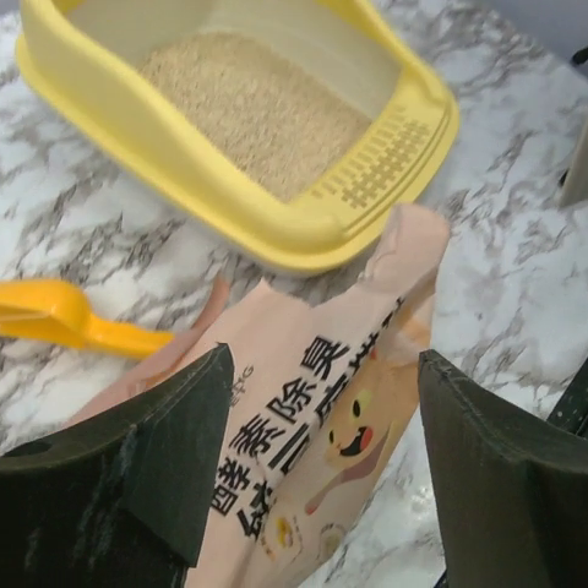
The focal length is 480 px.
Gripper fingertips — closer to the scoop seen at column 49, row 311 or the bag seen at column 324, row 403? The bag
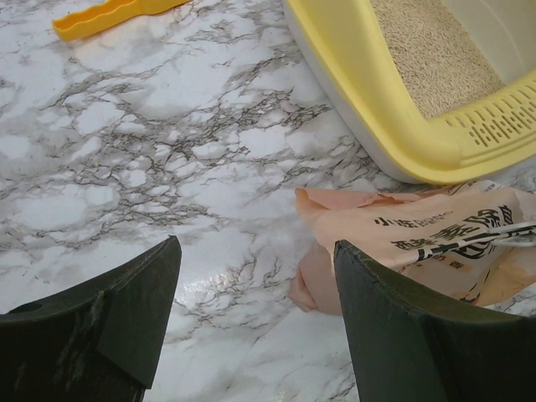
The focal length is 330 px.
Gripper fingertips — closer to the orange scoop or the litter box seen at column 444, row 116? The litter box
